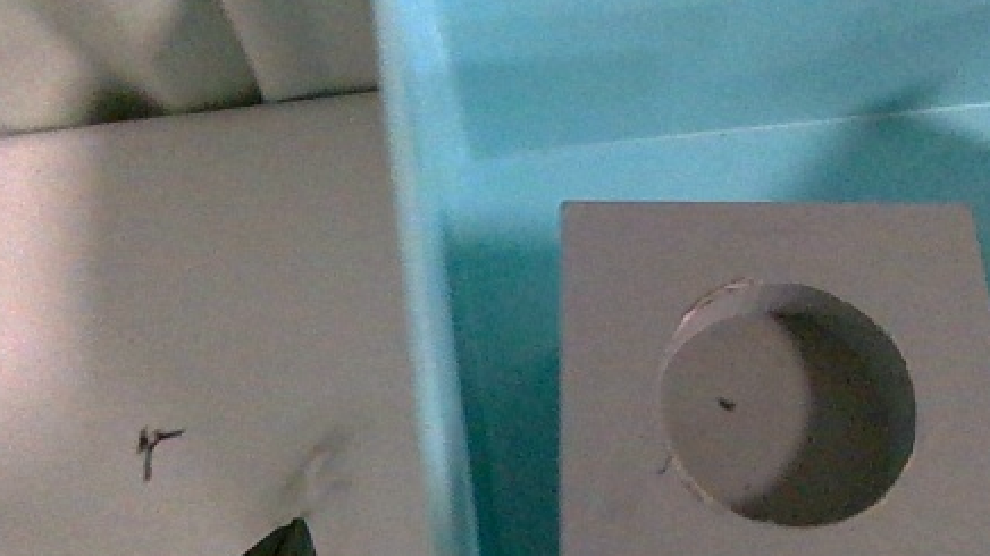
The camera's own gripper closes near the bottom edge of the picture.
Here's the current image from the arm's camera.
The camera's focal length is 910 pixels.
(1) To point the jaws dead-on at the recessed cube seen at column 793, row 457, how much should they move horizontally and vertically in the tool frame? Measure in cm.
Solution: Right 3.2 centimetres / down 4.0 centimetres
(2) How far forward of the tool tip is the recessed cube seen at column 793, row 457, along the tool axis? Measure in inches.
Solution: 2.6 inches
